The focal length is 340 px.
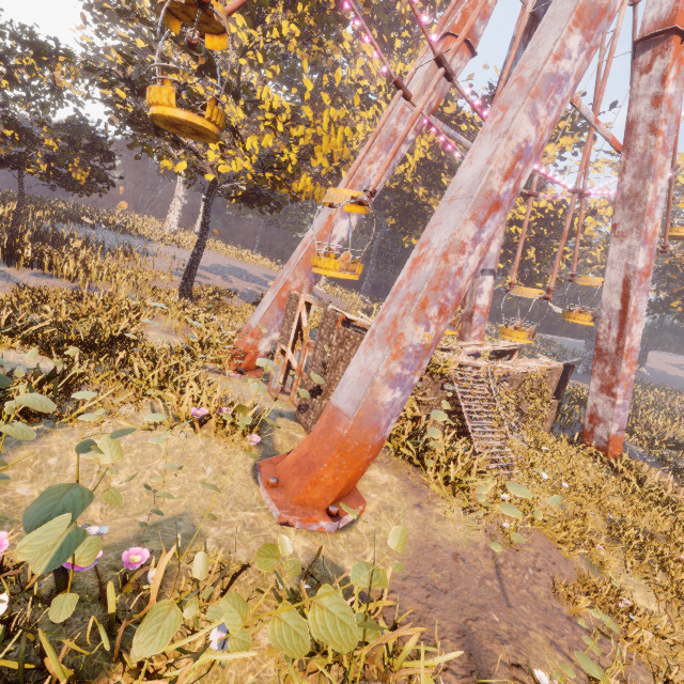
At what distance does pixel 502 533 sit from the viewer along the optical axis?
8164mm

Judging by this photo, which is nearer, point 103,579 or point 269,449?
point 103,579

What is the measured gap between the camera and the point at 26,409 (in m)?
7.83

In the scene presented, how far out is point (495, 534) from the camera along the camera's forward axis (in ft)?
26.8

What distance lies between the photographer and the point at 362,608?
16.8 ft

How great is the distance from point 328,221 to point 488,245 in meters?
7.41

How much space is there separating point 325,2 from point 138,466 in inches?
946

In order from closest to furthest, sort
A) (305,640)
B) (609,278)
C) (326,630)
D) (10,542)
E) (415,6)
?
(326,630) < (305,640) < (10,542) < (415,6) < (609,278)

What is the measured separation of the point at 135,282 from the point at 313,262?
56.3 ft

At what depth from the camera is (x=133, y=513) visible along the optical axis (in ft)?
21.2

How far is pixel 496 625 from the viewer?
19.0 feet

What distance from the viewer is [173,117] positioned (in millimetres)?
7660

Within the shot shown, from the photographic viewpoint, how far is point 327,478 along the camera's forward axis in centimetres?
746

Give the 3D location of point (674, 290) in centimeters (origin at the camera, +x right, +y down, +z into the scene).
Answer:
(3952, -615, 4059)

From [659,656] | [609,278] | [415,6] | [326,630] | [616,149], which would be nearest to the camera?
[326,630]

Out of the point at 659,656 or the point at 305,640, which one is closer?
the point at 305,640

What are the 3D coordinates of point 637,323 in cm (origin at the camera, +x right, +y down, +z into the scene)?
(1181, -75, 1366)

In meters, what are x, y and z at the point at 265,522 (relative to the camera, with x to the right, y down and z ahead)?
(-1.53, 3.60, 6.84)

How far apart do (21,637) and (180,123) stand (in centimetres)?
928

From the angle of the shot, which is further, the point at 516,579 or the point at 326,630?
the point at 516,579

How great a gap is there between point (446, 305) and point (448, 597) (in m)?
5.81

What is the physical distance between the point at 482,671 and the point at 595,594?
455 cm

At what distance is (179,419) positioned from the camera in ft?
28.0
